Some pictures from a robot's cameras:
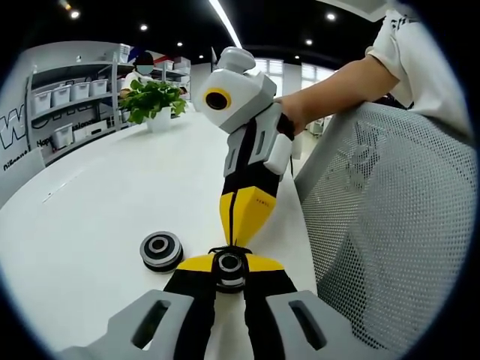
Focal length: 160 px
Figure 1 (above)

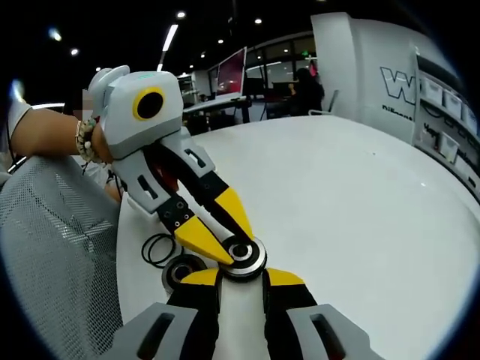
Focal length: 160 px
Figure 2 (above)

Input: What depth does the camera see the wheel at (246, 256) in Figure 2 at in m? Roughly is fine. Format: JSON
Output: {"answer_m": 0.12}
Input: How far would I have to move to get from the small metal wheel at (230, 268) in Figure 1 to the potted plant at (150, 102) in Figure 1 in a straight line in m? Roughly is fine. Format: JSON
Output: {"answer_m": 0.80}
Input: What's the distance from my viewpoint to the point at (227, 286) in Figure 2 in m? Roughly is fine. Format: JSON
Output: {"answer_m": 0.12}
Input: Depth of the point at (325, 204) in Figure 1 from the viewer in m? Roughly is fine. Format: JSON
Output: {"answer_m": 0.21}
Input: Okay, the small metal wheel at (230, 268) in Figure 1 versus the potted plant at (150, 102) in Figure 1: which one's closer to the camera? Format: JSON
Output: {"answer": "small metal wheel"}
